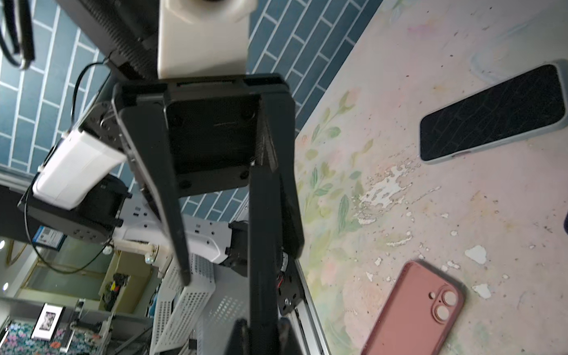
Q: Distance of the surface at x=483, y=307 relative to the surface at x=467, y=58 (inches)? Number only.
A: 12.1
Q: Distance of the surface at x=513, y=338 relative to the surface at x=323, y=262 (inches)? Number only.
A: 10.8
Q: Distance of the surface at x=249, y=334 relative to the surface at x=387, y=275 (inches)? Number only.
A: 14.3
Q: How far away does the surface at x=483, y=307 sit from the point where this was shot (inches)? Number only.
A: 12.0
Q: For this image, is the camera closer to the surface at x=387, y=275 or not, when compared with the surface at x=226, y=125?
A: No
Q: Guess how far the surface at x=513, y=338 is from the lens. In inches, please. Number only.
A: 11.0
